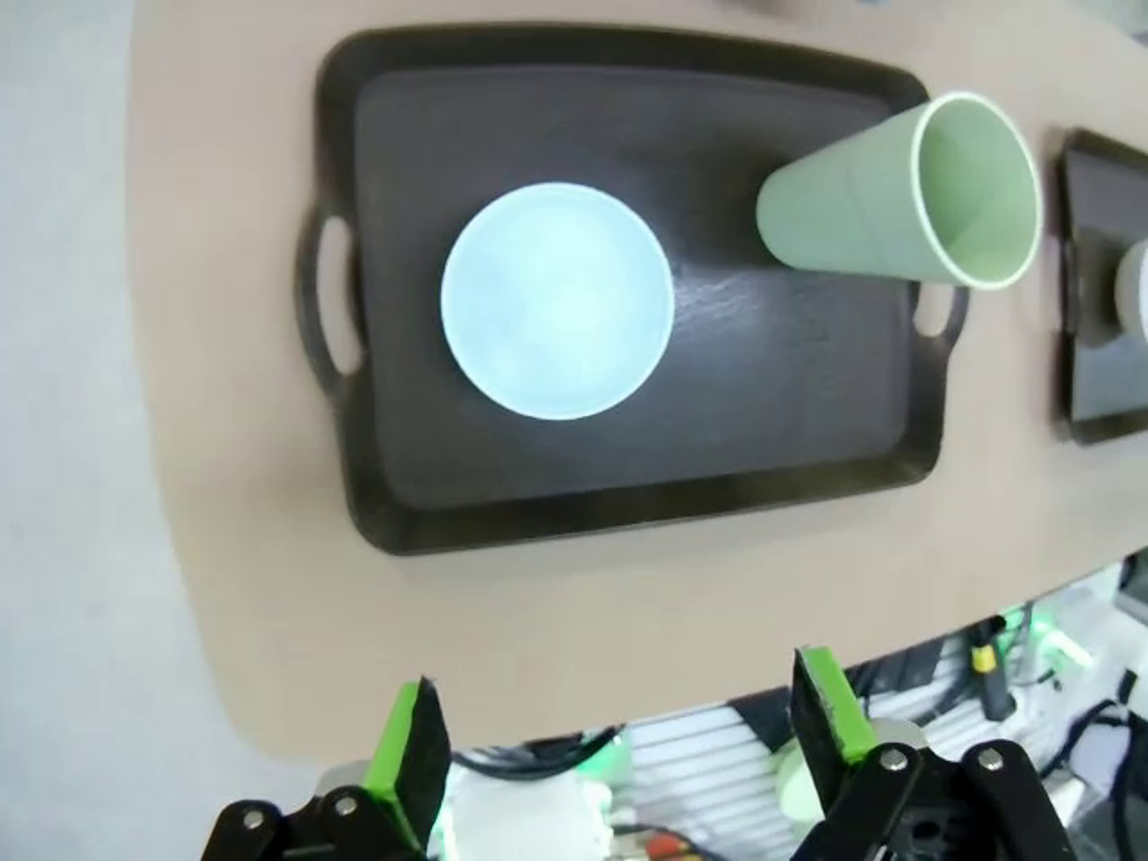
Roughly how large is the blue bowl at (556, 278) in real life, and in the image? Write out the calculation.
Real span ≈ 13.2 cm
Opposite edges: (557, 183), (557, 418)
Span in pixels = 418 − 183 = 235 px
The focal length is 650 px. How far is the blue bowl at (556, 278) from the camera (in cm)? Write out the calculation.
Depth = focal length × real span ÷ span in pixels = 650 × 13.2 ÷ 235 = 36.5 cm
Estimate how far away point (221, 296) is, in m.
0.309
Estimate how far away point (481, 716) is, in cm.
42.1
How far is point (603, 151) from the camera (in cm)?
35.1
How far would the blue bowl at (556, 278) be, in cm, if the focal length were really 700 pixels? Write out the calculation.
Depth = focal length × real span ÷ span in pixels = 700 × 13.2 ÷ 235 = 39.3 cm
